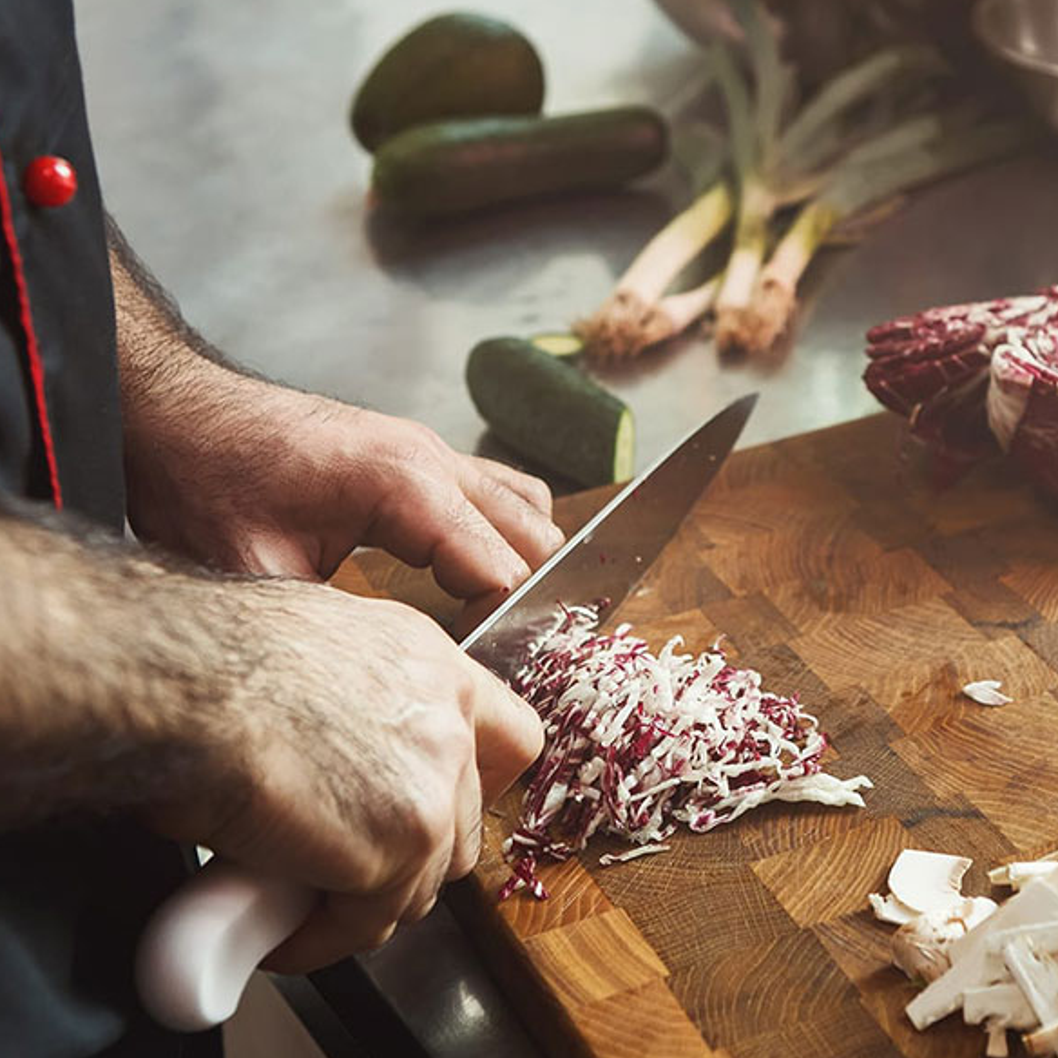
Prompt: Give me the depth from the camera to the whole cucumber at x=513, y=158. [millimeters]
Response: 1526 millimeters.

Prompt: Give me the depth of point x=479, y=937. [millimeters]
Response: 1027 millimeters.

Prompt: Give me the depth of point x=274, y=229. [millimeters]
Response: 1545 millimeters.

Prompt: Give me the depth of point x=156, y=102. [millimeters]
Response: 1722 millimeters.

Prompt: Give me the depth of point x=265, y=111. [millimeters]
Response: 1699 millimeters.

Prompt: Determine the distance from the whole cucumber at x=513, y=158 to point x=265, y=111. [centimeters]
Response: 24.3 centimeters.

